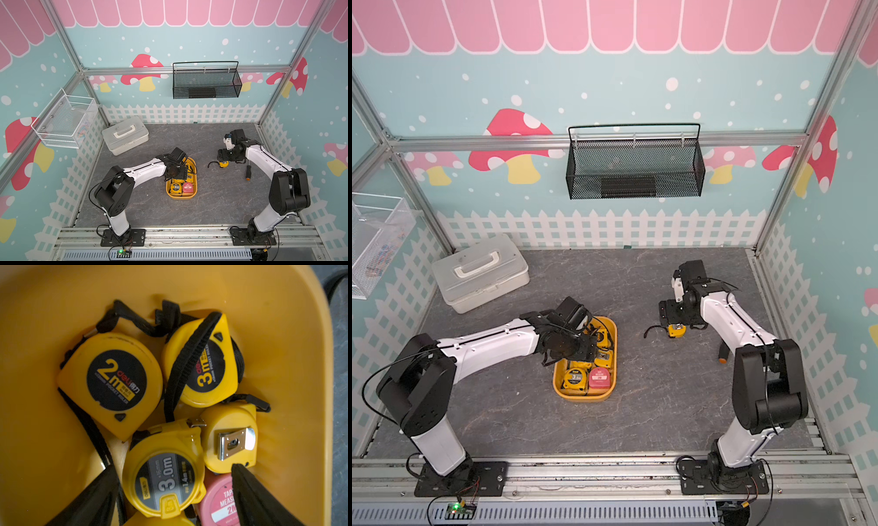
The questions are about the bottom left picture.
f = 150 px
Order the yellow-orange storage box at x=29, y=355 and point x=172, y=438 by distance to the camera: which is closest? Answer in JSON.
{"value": "yellow-orange storage box at x=29, y=355"}
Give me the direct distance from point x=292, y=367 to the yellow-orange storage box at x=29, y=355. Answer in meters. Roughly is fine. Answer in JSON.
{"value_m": 0.15}
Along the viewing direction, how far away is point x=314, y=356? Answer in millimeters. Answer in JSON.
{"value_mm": 83}
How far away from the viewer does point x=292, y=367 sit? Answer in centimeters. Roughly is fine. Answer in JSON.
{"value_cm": 10}
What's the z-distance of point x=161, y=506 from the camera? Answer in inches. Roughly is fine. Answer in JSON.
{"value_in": 4}
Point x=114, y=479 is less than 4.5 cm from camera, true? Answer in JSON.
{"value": false}
